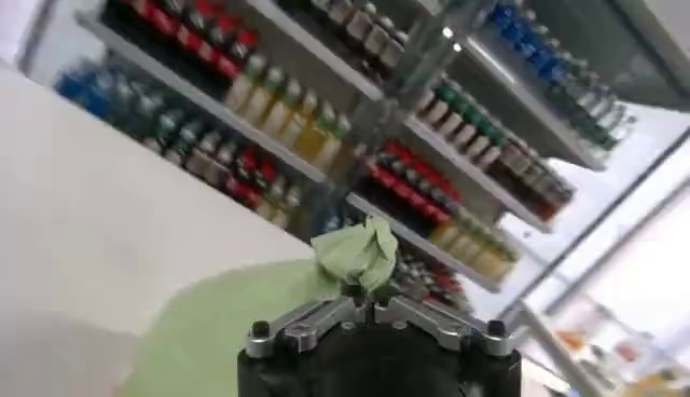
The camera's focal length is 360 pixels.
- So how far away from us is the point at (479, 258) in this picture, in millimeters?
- It's 1571 mm away.
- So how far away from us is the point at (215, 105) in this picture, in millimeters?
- It's 1167 mm away.
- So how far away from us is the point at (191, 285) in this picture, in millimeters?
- It's 376 mm away.
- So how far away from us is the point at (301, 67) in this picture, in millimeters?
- It's 1456 mm away.
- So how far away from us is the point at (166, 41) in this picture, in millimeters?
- It's 1111 mm away.
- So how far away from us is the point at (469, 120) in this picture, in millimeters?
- It's 1382 mm away.
